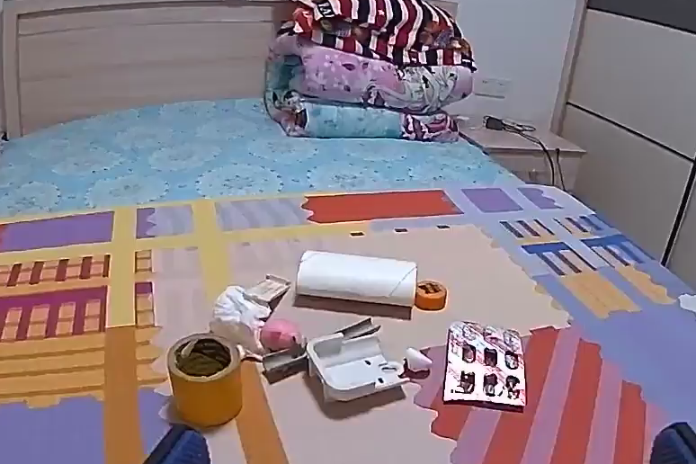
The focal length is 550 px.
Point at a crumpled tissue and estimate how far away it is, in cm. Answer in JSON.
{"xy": [239, 316], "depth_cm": 39.0}
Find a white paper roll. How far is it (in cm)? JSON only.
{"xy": [356, 278], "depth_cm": 45.7}
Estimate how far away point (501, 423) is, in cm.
37.8
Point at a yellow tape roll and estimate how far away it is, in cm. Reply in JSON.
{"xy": [207, 379], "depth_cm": 31.1}
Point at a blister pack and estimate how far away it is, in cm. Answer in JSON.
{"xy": [486, 366], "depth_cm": 41.7}
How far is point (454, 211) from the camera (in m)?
0.662
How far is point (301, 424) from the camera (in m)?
0.346
